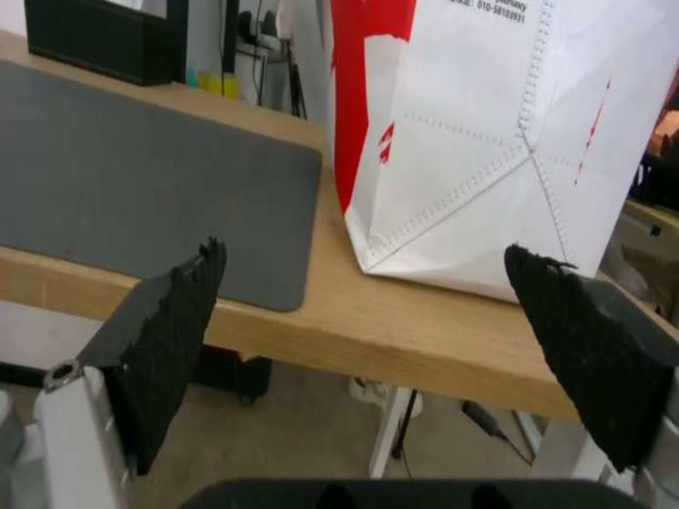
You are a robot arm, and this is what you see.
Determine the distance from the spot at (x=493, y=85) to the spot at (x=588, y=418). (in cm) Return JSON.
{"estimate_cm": 19.3}
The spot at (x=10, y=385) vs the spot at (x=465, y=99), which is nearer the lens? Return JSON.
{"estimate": "spot at (x=465, y=99)"}
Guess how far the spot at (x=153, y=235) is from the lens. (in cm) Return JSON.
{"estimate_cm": 24.2}
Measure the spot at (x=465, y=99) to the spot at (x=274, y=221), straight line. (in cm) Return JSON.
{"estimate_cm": 17.2}
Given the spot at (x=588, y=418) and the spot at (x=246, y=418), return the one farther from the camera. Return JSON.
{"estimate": "spot at (x=246, y=418)"}
